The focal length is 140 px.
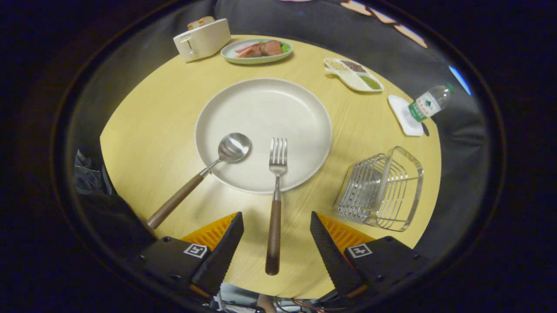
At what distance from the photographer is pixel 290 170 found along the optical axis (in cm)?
19.6

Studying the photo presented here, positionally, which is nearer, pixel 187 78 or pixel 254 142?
pixel 254 142

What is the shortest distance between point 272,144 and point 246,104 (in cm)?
10.0

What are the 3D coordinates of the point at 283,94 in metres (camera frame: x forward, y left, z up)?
(0.238, -0.005, 0.144)

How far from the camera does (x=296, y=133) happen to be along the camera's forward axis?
22.0cm

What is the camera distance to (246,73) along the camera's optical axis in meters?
0.269

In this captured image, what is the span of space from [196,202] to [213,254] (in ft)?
0.473

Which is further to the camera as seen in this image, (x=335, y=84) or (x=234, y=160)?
(x=335, y=84)

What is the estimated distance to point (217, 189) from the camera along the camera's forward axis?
0.190 metres

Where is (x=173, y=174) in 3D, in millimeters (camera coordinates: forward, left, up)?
(189, 182, -23)

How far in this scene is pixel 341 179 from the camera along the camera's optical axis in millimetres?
211

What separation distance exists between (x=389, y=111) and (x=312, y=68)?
24.6 cm

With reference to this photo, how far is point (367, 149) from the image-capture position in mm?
233

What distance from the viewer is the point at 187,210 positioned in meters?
0.176

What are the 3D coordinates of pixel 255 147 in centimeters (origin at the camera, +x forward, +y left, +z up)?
(21.1, 3.9, 2.6)

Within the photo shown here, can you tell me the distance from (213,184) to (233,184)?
0.044m

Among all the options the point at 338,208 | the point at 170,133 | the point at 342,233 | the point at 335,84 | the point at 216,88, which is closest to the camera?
the point at 342,233

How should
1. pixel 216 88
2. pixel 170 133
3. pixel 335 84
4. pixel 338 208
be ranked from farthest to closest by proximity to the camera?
1. pixel 335 84
2. pixel 216 88
3. pixel 170 133
4. pixel 338 208

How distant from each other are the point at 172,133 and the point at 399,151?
482 millimetres

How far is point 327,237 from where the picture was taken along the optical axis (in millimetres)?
94

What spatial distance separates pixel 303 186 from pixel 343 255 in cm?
14.1

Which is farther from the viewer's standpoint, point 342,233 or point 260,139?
point 260,139

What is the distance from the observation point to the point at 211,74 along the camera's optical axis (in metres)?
0.265
